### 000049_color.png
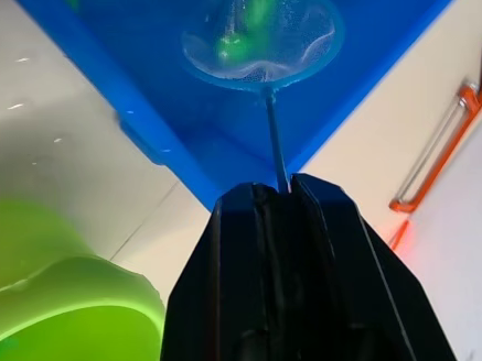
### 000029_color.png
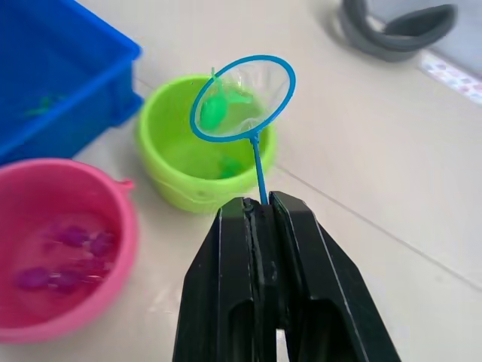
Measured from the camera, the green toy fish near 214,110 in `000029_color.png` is 19.2cm away.
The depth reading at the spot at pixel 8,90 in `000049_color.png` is 17.9cm.
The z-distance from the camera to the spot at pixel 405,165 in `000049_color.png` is 48.4cm.
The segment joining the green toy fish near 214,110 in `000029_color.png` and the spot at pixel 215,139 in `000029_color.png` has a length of 2.5cm.
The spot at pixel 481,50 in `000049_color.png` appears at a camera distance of 46.4cm.
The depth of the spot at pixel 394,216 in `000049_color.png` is 53.2cm.
